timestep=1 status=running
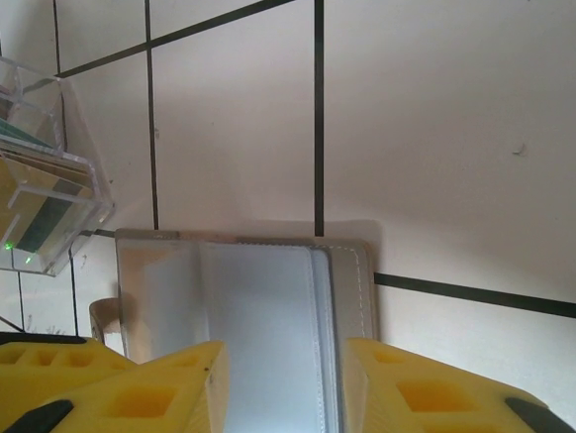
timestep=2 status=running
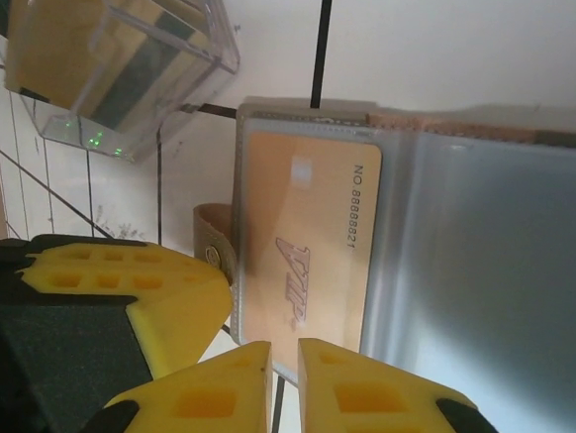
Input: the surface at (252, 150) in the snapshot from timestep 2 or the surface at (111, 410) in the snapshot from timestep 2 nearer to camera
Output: The surface at (111, 410) in the snapshot from timestep 2
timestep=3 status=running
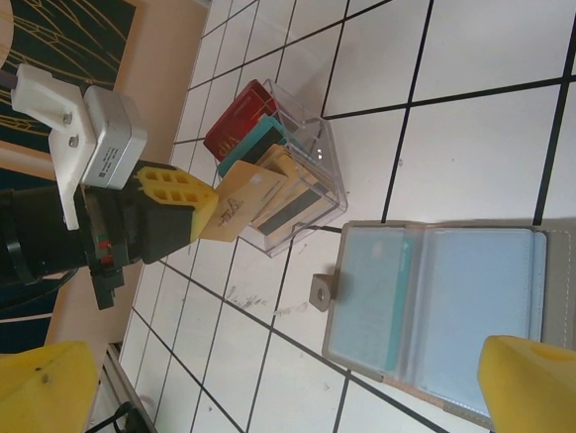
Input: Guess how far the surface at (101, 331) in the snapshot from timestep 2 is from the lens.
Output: 4.2 in
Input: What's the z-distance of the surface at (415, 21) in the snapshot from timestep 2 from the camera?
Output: 4.0 in
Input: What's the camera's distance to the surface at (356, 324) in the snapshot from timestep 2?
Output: 4.8 in
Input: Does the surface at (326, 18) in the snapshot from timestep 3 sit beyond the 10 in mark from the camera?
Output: Yep
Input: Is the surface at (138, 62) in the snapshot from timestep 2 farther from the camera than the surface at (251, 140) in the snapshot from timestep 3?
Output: Nope
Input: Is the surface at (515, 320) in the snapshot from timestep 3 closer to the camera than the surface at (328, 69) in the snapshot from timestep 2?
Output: Nope
